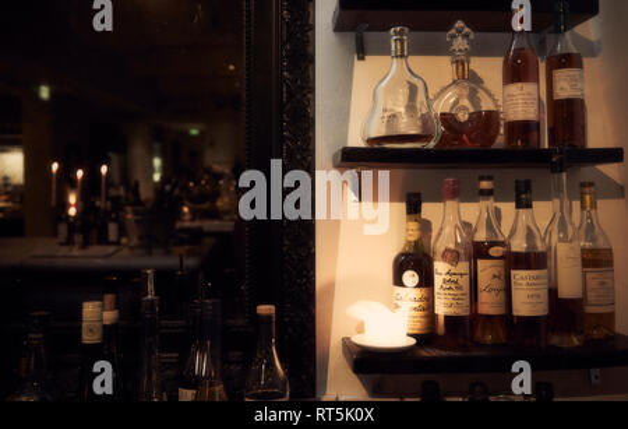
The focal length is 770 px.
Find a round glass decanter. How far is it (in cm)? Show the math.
Location: (465, 101)
Endpoints: (457, 23), (471, 147)
Apparent span = √((471 − 457)² + (147 − 23)²) = 125 px
Actual span ≈ 27.0 cm
Depth = focal length × actual span / apparent span = 770 × 27.0 / 125 = 166.3 cm
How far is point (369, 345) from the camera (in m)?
1.557
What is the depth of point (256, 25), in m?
1.723
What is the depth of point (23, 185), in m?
1.895
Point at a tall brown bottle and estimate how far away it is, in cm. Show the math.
Location: (521, 92)
Endpoints: (517, 11), (522, 147)
Apparent span = √((522 − 517)² + (147 − 11)²) = 136 px
Actual span ≈ 28.6 cm
Depth = focal length × actual span / apparent span = 770 × 28.6 / 136 = 161.9 cm
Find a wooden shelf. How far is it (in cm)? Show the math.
Location: (468, 158)
Endpoints: (334, 158), (621, 158)
Apparent span = 621 − 334 = 287 px
Actual span ≈ 58.1 cm
Depth = focal length × actual span / apparent span = 770 × 58.1 / 287 = 155.9 cm
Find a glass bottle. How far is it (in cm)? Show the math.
Location: (564, 264)
Endpoints: (558, 154), (568, 347)
Apparent span = √((568 − 558)² + (347 − 154)²) = 193 px
Actual span ≈ 40.2 cm
Depth = focal length × actual span / apparent span = 770 × 40.2 / 193 = 160.4 cm
